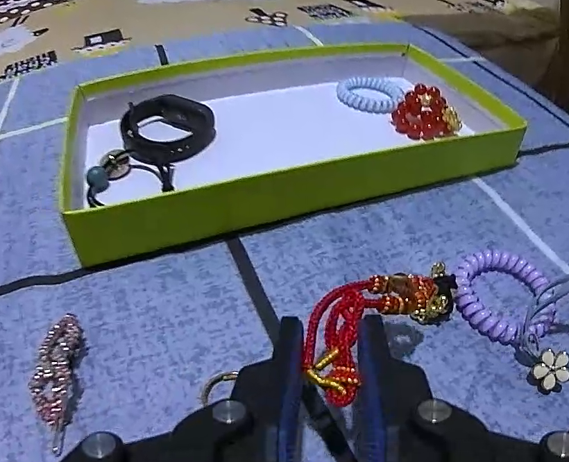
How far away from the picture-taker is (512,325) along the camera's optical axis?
0.165 m

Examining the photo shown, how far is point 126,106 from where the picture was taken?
0.289m

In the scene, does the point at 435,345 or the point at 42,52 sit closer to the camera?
the point at 435,345

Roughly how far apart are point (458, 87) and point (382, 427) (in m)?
0.293

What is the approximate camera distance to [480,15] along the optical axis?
807 millimetres

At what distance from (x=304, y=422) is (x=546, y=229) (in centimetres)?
18.0

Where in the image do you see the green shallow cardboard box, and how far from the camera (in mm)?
(279, 193), 202 mm

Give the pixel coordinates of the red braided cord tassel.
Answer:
(335, 331)

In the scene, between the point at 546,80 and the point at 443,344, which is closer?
the point at 443,344

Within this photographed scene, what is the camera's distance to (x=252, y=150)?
0.262 m

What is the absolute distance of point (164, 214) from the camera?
0.186m

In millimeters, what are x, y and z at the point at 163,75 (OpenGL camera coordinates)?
(-90, 112, -289)

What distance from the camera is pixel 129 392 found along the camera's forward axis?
14.8 cm

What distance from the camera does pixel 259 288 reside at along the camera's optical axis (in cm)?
18.6

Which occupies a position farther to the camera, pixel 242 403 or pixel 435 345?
pixel 435 345

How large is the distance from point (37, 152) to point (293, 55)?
8.17 inches

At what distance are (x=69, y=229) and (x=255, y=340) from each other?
0.095 meters

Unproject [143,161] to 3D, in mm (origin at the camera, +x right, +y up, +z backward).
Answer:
(-86, 42, -249)

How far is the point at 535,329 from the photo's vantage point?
163 millimetres
